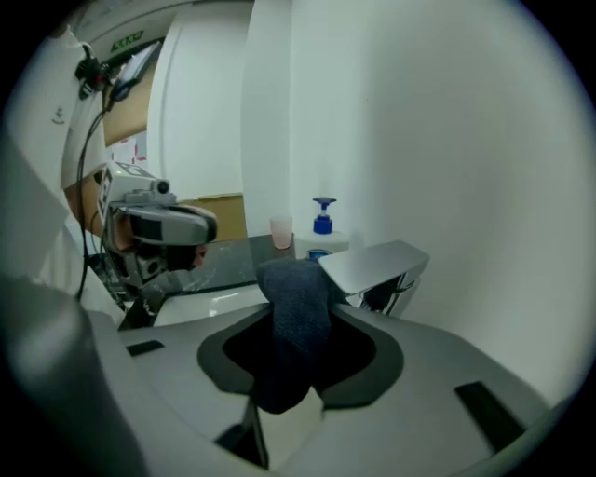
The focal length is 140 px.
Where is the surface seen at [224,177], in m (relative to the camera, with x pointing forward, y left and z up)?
(0.768, 0.450, 0.356)

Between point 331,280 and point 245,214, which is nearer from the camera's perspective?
point 331,280

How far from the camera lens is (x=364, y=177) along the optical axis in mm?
223

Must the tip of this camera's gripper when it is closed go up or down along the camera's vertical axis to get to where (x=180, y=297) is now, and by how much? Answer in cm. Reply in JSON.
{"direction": "down", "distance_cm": 10.2}

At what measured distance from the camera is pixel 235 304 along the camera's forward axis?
0.907ft

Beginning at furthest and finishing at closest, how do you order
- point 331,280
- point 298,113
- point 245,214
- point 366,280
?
point 245,214, point 298,113, point 331,280, point 366,280

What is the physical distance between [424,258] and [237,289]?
35.5cm

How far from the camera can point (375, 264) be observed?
9.4 centimetres

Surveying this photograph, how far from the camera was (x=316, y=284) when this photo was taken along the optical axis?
94 millimetres

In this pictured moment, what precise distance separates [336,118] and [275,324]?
0.373 metres

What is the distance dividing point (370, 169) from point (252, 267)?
0.379m

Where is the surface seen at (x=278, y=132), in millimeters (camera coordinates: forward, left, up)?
(499, 81, 421)

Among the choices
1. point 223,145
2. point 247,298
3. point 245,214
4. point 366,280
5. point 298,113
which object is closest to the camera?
point 366,280

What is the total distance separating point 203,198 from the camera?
73.9cm

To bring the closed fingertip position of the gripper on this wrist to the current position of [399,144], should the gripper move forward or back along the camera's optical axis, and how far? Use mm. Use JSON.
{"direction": "forward", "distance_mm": 43}

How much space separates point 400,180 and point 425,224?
68 mm

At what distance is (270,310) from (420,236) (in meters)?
0.189

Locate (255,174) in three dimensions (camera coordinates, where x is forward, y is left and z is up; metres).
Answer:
(0.536, 0.176, 0.250)

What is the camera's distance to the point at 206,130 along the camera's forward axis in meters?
0.630

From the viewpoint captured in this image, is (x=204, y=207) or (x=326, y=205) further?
(x=204, y=207)

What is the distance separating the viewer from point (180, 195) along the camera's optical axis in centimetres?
71.1

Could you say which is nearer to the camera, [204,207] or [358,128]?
[358,128]

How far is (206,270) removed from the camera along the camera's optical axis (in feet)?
1.227

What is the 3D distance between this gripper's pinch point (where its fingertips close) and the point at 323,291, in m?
0.031

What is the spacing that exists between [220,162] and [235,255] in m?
0.624

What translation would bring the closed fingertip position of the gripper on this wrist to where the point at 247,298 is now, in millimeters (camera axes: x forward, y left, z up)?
(186, 109, -89)

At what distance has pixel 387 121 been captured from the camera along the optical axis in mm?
153
